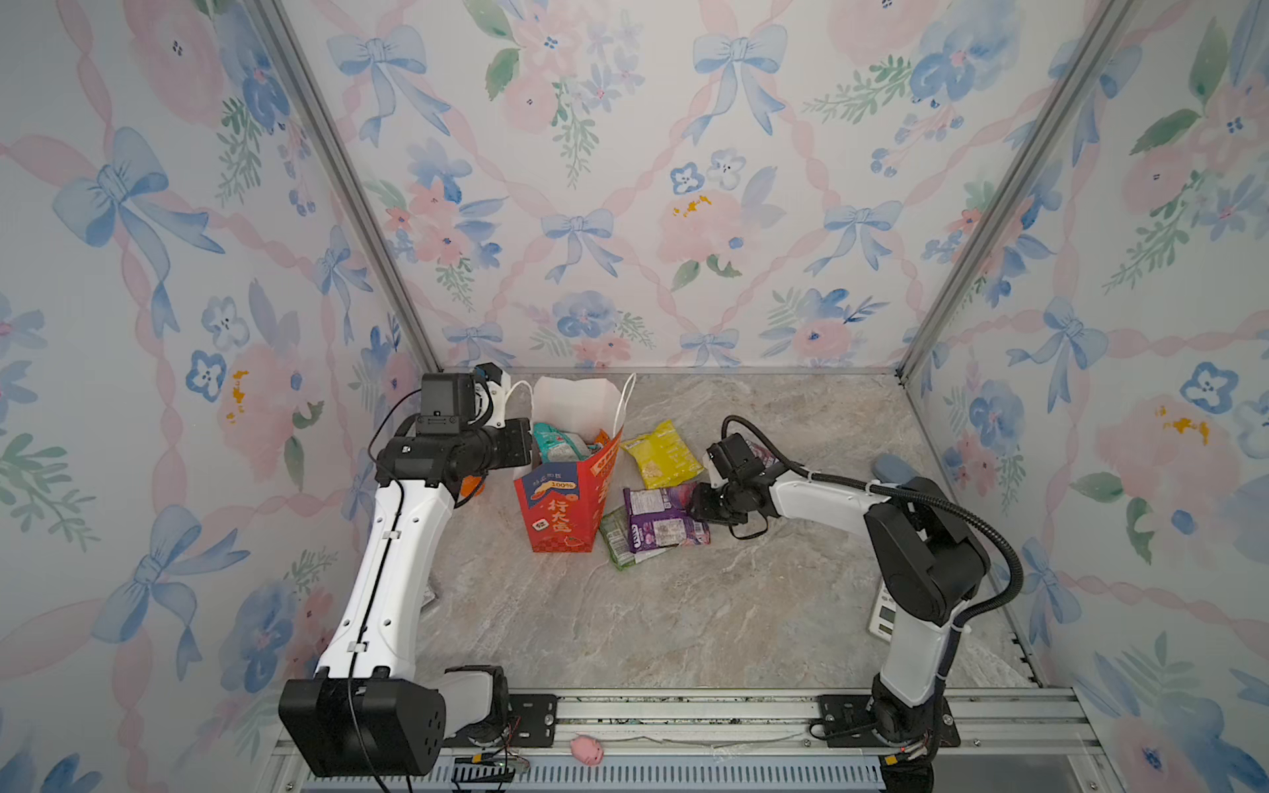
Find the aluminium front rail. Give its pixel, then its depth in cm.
(760, 740), 73.8 cm
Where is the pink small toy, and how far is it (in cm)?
(590, 751), 71.2 cm
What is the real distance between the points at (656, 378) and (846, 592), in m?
0.626
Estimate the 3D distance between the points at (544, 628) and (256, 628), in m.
0.411
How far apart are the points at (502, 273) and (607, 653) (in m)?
0.781
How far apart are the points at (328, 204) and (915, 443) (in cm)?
125.9
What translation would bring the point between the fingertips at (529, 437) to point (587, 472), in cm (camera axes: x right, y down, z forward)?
9.3, 5.4, -1.5
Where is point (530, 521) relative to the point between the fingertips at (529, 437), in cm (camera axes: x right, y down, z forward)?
-1.0, 14.1, 4.8
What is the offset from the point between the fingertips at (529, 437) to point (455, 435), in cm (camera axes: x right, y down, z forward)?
-3.7, -1.0, -21.4
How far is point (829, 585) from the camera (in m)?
0.896
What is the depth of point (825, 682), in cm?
79.4
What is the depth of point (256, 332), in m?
0.683
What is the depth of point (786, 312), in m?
1.144
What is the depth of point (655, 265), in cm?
105.1
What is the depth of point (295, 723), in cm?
37.8
